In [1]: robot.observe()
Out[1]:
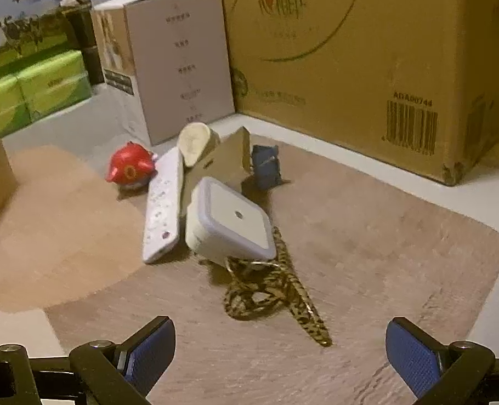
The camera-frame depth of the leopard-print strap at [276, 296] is 26.8cm.
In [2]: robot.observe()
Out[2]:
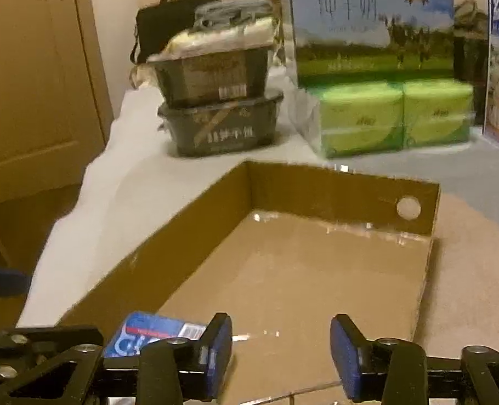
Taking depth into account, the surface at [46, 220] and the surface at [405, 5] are 159.2cm apart.
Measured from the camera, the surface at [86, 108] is 171.6cm away.
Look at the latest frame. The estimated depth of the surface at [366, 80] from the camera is 60.5cm.
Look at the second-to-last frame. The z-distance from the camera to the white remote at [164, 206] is 34.8cm.
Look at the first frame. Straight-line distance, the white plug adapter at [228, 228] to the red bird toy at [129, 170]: 16.9cm.
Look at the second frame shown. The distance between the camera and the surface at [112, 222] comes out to 50.7cm.
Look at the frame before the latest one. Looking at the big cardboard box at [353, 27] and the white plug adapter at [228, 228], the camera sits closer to the white plug adapter.
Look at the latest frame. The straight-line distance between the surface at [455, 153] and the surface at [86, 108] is 159.2cm.
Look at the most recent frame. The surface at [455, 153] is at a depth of 56.9cm.
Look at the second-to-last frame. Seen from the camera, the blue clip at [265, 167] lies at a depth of 37.7cm.
